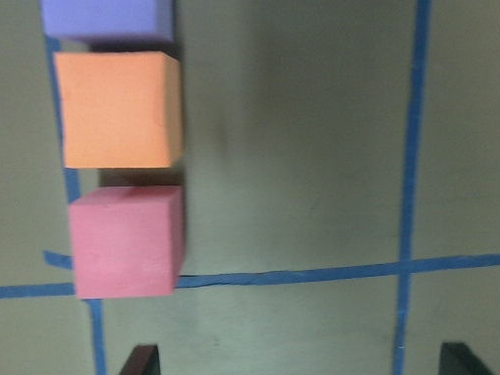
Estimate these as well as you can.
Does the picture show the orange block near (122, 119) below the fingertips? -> no
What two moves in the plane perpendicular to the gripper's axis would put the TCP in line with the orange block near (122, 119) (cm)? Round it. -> left: 9 cm, up: 8 cm
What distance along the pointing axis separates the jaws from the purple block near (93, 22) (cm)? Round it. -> 10 cm
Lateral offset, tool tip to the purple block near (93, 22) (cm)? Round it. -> left: 10 cm
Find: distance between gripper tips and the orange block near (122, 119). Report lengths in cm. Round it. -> 17 cm
